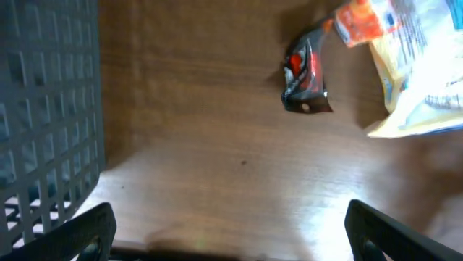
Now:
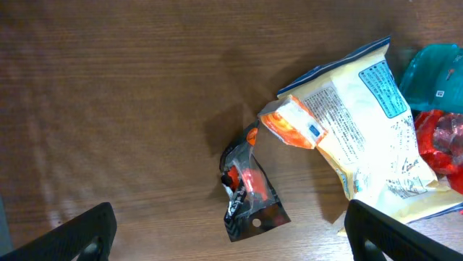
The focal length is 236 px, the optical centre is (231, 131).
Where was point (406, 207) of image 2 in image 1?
[435, 118]
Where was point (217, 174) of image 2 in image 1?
[280, 61]
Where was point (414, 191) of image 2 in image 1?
[447, 107]
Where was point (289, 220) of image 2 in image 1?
[331, 111]
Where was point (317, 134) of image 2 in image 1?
[391, 23]
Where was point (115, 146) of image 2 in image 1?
[200, 14]
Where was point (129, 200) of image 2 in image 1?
[202, 66]
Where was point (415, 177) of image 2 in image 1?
[454, 95]
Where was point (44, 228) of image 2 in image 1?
[127, 74]
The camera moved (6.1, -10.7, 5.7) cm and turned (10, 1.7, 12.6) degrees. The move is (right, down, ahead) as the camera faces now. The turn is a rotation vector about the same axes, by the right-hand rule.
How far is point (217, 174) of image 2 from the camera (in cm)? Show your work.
Same point in image 1: (280, 61)
Lens distortion: small
With the camera's turn undone = (280, 61) rotated by (-10, -1.7, -12.6) degrees = (260, 96)
Disparity in y = 96 - 174 = -78 px
Pixels from centre = 96 - 131 = -35 px
Depth = (focal length * move down - pixels from centre * move ahead) / disparity = (236 * (-10.7) - (-35) * 5.7) / (-78) = (-2525.2 - (-199.5)) / (-78) = -2325.7 / (-78) = 29.8 cm
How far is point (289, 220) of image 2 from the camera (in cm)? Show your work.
Same point in image 1: (331, 111)
Lens distortion: small
With the camera's turn undone = (331, 111) rotated by (-10, -1.7, -12.6) degrees = (320, 132)
Disparity in y = 132 - 220 = -88 px
Pixels from centre = 132 - 131 = 1 px
Depth = (focal length * move down - pixels from centre * move ahead) / disparity = (236 * (-10.7) - 1 * 5.7) / (-88) = (-2525.2 - 5.7) / (-88) = -2530.9 / (-88) = 28.8 cm
